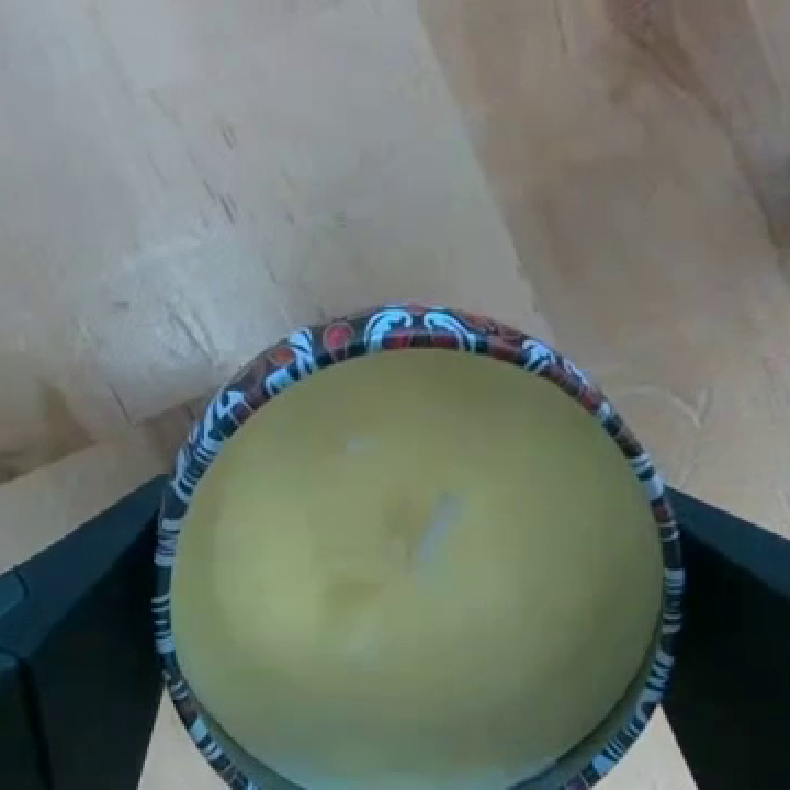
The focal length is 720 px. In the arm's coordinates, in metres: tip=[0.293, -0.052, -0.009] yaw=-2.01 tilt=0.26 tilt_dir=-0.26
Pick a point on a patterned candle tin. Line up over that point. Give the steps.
Patterned candle tin: at (418, 582)
Where the gripper would land: (412, 512)
Gap right in the picture ~ 0.000 m
Gap up in the picture ~ -0.003 m
Picture right, in the arm's axes = (cos(yaw), sin(yaw)) = (cos(-2.01), sin(-2.01)) = (-0.425, -0.905)
Picture up, in the arm's axes = (-sin(yaw), cos(yaw)) = (0.905, -0.425)
Move = gap right * picture right + gap up * picture up = 0.000 * (-0.425, -0.905) + (-0.003) * (0.905, -0.425) = (-0.003, 0.001) m
Goal = tip + move = (0.293, -0.052) + (-0.003, 0.001) = (0.290, -0.051) m
Length of the move = sqrt((-0.003)**2 + 0.001**2) = 0.003 m
Lined up before moving (within 0.02 m)? 0.003 < 0.02, so yes
